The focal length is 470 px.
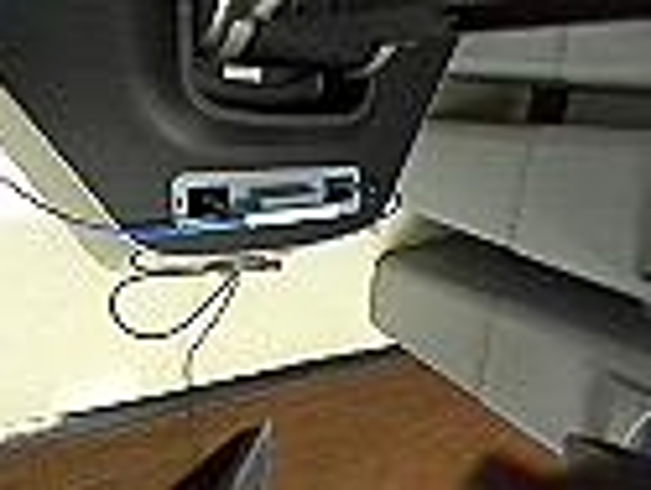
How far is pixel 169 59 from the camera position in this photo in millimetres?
387

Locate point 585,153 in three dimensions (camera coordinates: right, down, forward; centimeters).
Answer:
(39.5, -13.9, 70.6)

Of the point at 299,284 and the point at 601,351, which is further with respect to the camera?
the point at 299,284

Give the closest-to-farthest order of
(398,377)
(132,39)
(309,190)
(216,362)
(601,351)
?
1. (132,39)
2. (309,190)
3. (601,351)
4. (216,362)
5. (398,377)

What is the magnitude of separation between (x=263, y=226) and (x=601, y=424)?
61.8 cm

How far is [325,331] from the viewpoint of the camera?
1.091m

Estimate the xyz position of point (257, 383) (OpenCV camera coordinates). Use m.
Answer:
(-0.142, 0.292, 1.002)

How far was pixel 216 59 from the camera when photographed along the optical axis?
0.386 meters

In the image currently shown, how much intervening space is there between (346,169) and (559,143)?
0.409 meters

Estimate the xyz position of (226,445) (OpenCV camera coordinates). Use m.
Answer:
(-0.024, 0.050, 0.118)

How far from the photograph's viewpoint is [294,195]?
0.505 metres

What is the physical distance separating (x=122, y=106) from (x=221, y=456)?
34.9 cm

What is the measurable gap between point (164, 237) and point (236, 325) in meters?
0.543

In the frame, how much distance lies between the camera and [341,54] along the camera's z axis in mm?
430

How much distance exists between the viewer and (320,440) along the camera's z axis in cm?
115.4

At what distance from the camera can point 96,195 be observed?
0.387 meters

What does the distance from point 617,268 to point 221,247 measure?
58.4 centimetres

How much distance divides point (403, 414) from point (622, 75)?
3.271 feet

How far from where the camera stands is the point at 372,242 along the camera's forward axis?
1099mm

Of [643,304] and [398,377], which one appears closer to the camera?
[643,304]

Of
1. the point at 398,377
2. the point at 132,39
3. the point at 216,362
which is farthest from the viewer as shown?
the point at 398,377

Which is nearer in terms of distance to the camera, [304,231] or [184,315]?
[304,231]

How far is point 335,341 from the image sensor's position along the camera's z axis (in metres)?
1.122
